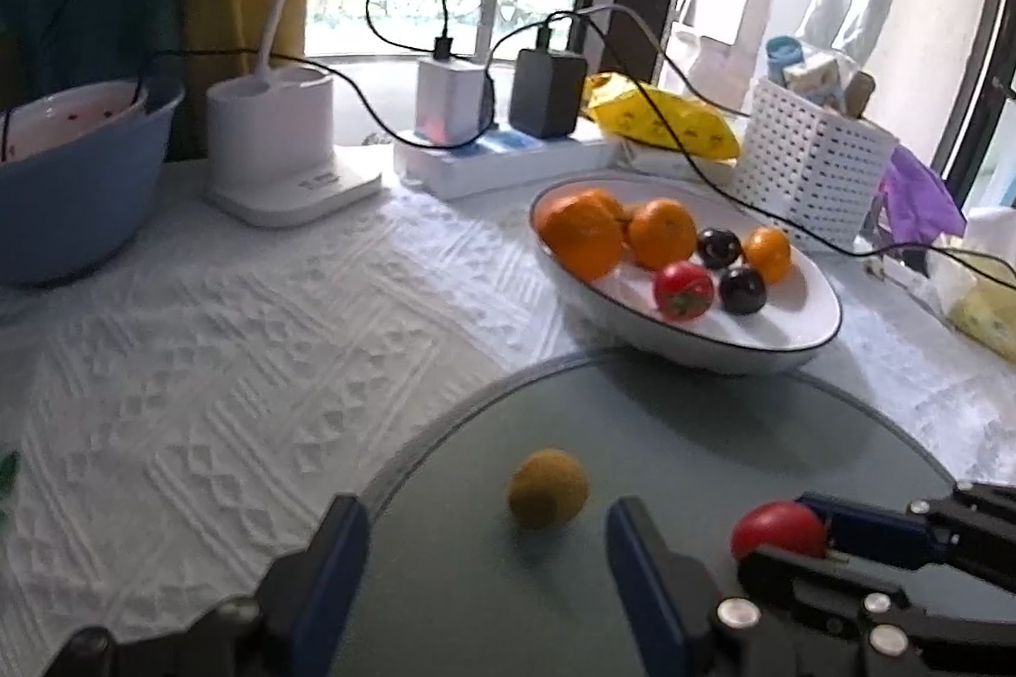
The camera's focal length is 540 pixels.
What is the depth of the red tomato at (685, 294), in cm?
24.7
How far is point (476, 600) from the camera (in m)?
0.145
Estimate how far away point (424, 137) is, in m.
0.341
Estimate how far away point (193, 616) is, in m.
0.126
